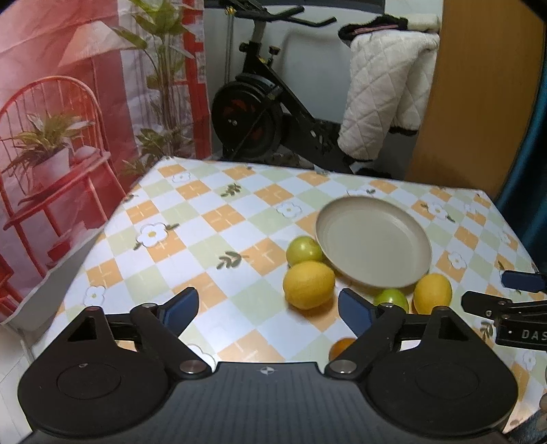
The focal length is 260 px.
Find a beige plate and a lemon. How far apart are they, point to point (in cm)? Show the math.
Beige plate: pixel (375, 242), depth ≈ 39.0 cm
Lemon: pixel (308, 282), depth ≈ 28.3 cm
Offset across the image ≈ 13.4 cm
Depth offset = 39.0 - 28.3 = 10.7 cm
Straight-line distance = sqrt(offset across the image^2 + depth offset^2) = sqrt(13.4^2 + 10.7^2) = 17.1 cm
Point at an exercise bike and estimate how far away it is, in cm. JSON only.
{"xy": [251, 124], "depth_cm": 125.6}
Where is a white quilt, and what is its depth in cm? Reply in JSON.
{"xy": [392, 65], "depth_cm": 61.6}
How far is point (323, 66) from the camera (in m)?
1.151
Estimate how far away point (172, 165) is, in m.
0.569
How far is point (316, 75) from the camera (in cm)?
120.4
